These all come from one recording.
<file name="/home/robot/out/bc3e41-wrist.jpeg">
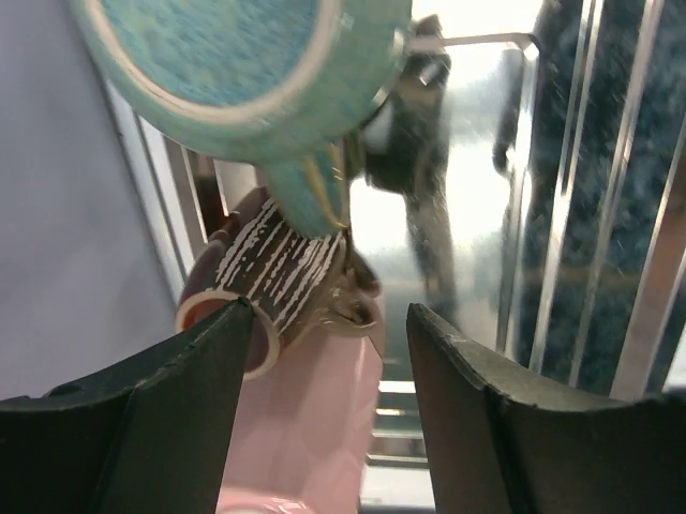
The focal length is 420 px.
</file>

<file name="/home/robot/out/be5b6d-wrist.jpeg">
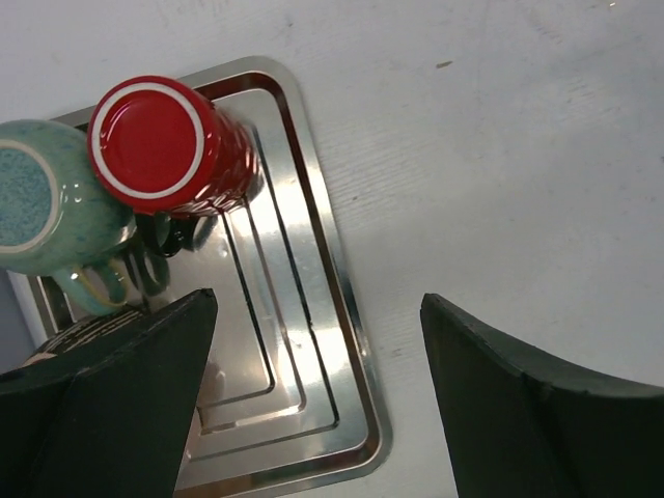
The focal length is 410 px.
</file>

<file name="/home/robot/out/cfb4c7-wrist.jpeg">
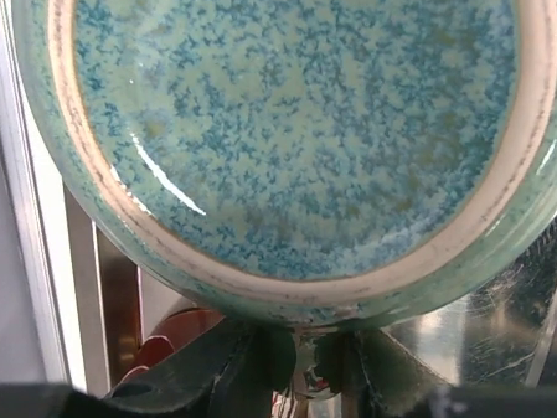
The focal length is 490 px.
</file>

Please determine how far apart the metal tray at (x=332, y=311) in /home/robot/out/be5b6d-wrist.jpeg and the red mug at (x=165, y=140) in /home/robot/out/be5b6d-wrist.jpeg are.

6.9 inches

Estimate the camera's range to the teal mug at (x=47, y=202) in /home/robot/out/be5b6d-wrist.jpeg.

9.8 inches

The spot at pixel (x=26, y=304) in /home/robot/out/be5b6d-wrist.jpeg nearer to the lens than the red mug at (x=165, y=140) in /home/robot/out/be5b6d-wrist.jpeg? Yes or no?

no

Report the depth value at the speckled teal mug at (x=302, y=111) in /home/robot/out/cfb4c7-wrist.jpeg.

3.5 inches

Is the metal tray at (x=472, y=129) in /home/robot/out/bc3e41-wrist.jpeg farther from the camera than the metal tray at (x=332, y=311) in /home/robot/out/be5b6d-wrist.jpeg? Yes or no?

no

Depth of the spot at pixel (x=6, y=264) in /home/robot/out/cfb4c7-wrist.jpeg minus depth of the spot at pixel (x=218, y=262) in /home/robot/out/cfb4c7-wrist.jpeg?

5.0 inches

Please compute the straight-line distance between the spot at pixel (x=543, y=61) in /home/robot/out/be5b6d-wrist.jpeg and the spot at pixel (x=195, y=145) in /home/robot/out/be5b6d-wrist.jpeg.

10.4 inches

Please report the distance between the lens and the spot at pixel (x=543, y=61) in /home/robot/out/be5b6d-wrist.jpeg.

12.1 inches

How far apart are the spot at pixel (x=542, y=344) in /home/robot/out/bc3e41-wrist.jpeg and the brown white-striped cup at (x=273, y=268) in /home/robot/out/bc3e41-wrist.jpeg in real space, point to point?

6.5 inches

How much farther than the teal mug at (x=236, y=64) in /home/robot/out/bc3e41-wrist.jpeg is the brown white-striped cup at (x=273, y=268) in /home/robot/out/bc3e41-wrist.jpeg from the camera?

2.2 inches

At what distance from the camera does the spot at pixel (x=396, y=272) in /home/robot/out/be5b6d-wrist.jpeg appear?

12.9 inches

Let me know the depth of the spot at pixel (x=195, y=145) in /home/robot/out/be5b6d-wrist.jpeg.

9.6 inches

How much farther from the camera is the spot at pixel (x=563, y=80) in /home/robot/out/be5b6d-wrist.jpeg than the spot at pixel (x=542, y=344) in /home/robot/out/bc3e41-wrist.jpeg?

2.7 inches

